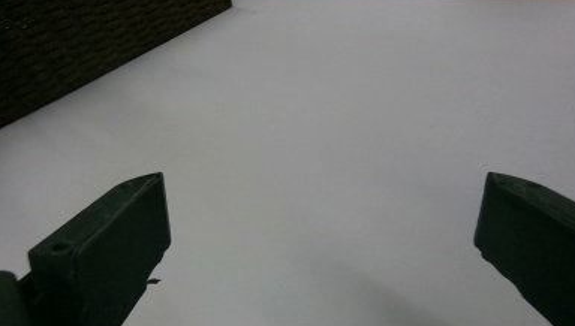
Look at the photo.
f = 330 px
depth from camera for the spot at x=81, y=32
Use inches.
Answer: 15.2 in
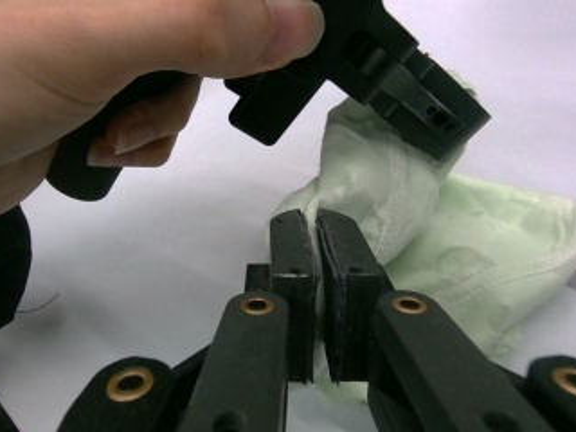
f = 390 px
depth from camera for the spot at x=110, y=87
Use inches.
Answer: 3.3 in
